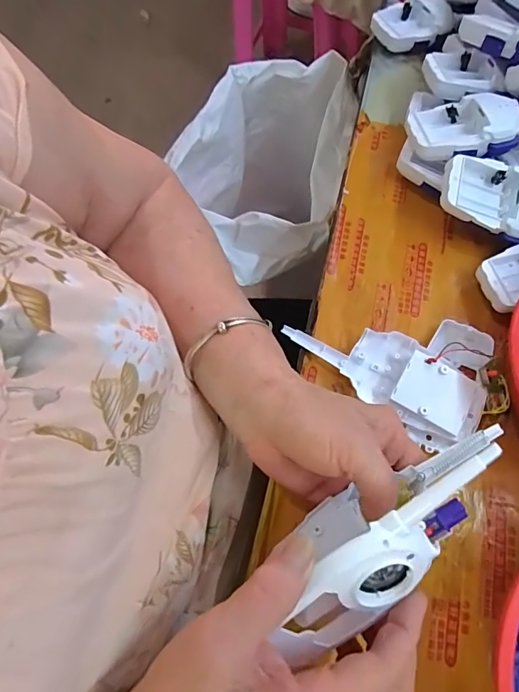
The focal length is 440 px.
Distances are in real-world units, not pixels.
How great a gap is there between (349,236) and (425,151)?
0.349ft

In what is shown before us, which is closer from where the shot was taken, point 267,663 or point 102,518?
point 267,663

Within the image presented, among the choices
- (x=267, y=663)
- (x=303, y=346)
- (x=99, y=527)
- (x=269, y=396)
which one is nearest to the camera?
(x=267, y=663)

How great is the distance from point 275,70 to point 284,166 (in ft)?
0.718

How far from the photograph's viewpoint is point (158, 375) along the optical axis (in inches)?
10.21

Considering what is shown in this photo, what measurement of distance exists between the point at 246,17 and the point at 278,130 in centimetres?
67.6

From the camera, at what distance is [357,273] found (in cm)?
39.4

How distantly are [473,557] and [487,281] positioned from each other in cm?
22.0

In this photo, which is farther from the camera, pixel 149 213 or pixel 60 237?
pixel 149 213

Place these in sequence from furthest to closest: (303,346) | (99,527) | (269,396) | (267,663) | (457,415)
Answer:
1. (303,346)
2. (457,415)
3. (269,396)
4. (99,527)
5. (267,663)

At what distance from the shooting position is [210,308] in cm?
30.0

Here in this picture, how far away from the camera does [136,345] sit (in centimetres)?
24.4

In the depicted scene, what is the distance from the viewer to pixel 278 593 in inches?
8.17

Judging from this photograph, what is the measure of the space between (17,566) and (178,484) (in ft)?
0.323

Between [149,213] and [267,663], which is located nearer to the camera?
[267,663]

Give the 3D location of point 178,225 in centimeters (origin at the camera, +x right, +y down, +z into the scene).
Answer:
(-5.5, -9.1, 33.5)

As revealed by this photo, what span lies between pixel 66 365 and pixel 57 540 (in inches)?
2.96

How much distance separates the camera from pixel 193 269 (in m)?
0.324

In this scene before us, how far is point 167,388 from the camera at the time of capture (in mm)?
271

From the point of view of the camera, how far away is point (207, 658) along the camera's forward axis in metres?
0.207

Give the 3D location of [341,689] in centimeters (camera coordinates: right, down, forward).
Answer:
(3.9, 14.9, 19.9)

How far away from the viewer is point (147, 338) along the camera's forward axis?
9.90 inches

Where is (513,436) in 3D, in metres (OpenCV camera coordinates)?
(0.208, 0.072, 0.325)
